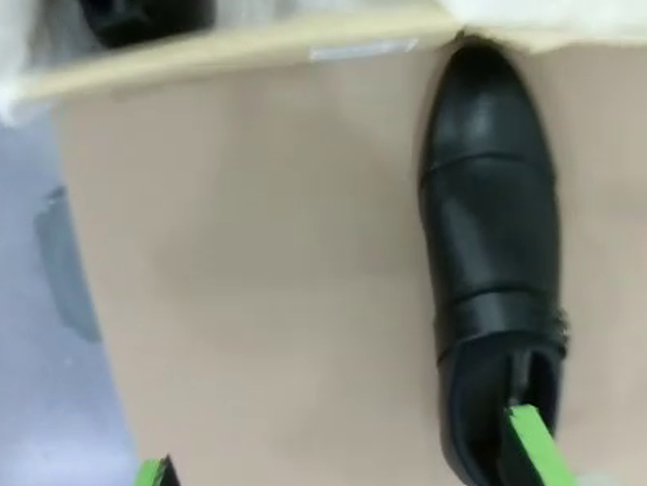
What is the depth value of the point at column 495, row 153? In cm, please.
Approximately 32 cm.
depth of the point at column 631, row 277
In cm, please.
Approximately 38 cm.
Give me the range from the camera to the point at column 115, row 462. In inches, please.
Approximately 55 in.
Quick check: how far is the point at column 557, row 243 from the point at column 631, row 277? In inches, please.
Approximately 4 in.
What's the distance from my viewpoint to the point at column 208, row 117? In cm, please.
Approximately 35 cm.
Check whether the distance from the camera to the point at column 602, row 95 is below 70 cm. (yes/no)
Yes.
